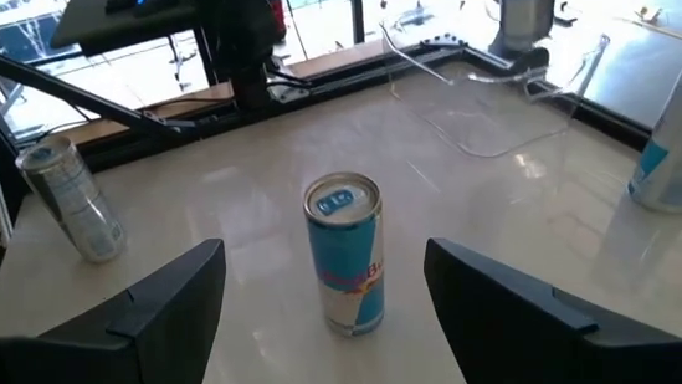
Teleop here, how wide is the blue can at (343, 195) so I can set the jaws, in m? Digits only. 0.047
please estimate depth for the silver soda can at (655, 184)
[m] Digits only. 0.366
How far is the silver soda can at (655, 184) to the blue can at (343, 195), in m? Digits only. 0.314
